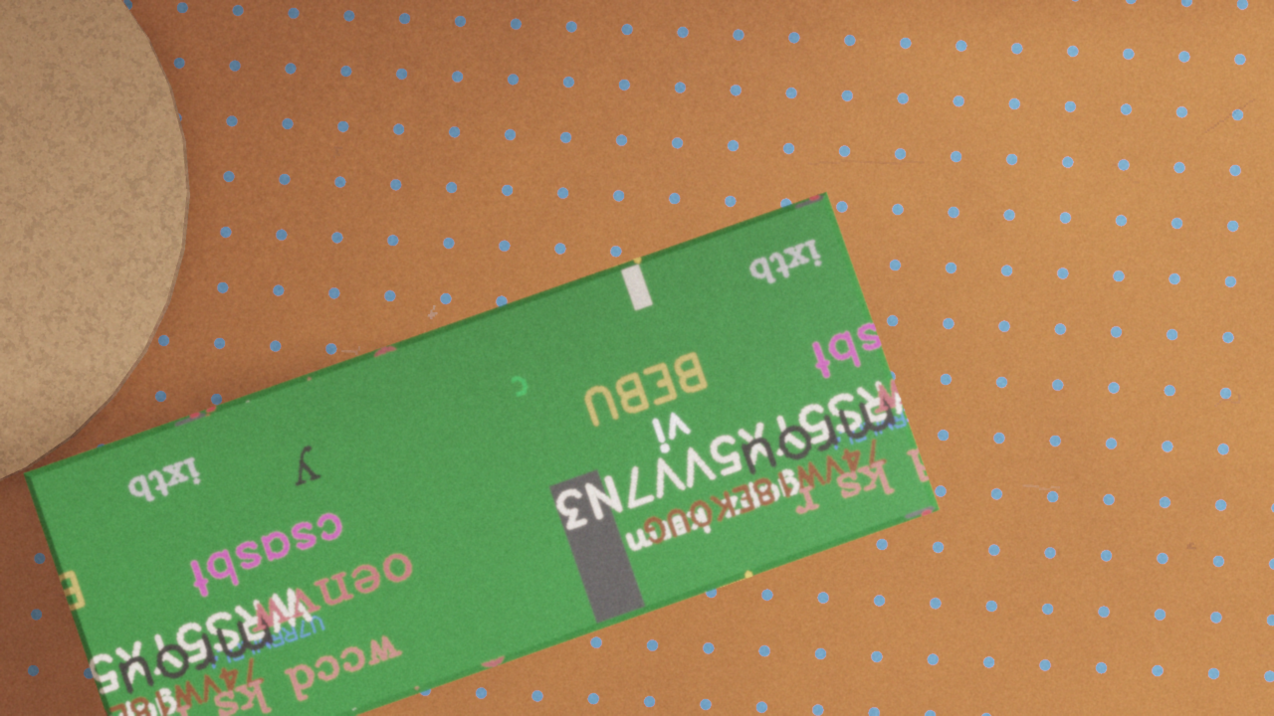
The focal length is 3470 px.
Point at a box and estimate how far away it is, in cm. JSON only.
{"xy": [490, 483], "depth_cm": 38.7}
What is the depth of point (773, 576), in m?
0.547
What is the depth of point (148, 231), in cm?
54.6
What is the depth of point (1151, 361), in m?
0.548
